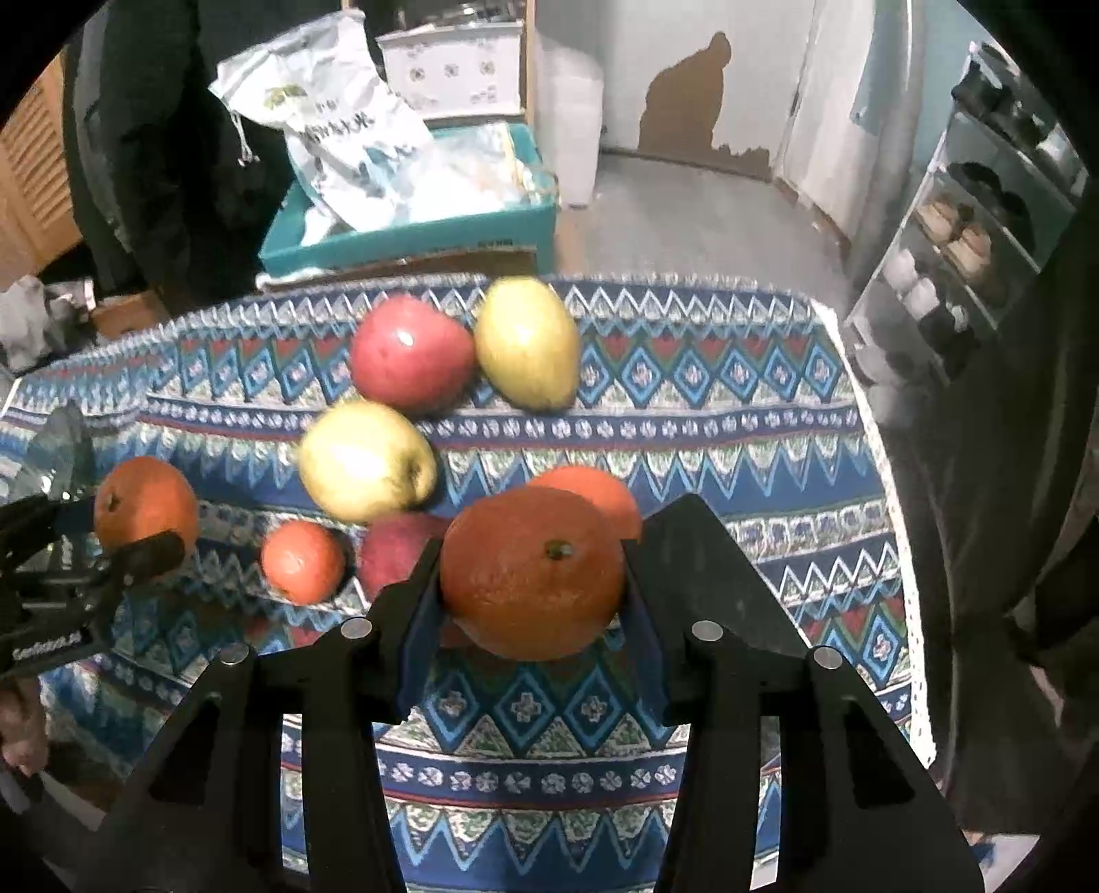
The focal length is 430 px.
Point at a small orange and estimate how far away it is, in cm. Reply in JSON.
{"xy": [601, 488], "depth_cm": 19.1}
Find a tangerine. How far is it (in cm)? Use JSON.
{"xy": [532, 569], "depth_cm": 8.6}
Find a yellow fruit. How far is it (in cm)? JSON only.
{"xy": [524, 336], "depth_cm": 22.9}
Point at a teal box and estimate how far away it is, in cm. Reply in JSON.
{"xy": [528, 224], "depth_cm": 42.3}
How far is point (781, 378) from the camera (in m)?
0.269
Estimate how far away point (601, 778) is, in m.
0.157
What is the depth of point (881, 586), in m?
0.185
